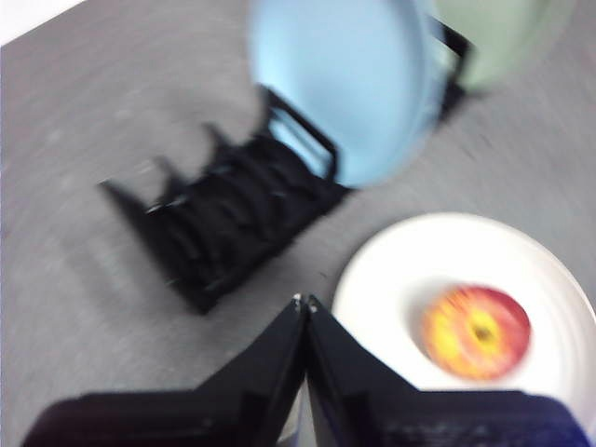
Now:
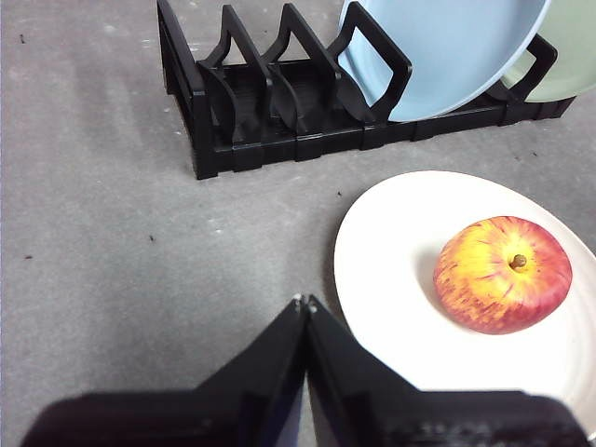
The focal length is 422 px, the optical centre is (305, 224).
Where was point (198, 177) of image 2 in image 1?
[203, 312]
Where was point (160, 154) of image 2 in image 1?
[164, 303]
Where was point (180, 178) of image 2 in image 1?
[189, 321]
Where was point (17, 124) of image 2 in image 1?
[43, 327]
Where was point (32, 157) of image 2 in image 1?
[70, 355]
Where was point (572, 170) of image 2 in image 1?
[525, 145]
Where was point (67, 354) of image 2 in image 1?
out of view
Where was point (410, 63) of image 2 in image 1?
[341, 148]
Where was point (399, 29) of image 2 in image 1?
[318, 87]
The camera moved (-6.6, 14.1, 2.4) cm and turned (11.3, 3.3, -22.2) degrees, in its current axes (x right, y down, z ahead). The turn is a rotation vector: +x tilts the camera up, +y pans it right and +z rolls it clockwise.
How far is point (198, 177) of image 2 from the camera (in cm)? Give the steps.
In image 1: (203, 312)
Lens distortion: small
Without the rotation = (203, 312) rotated by (-11.3, -3.3, 22.2) degrees = (127, 349)
Disparity in y = 349 - 177 = 172 px
Pixels from centre = 349 - 224 = 125 px
Depth = (focal length * move down - pixels from centre * move ahead) / disparity = (422 * 14.1 - 125 * 2.4) / 172 = (5950.2 - 300) / 172 = 5650.2 / 172 = 32.9 cm
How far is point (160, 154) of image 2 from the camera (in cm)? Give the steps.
In image 1: (164, 303)
Lens distortion: small
Without the rotation = (164, 303) rotated by (-11.3, -3.3, 22.2) degrees = (92, 324)
Disparity in y = 324 - 154 = 170 px
Pixels from centre = 324 - 224 = 100 px
Depth = (focal length * move down - pixels from centre * move ahead) / disparity = (422 * 14.1 - 100 * 2.4) / 170 = (5950.2 - 240) / 170 = 5710.2 / 170 = 33.6 cm
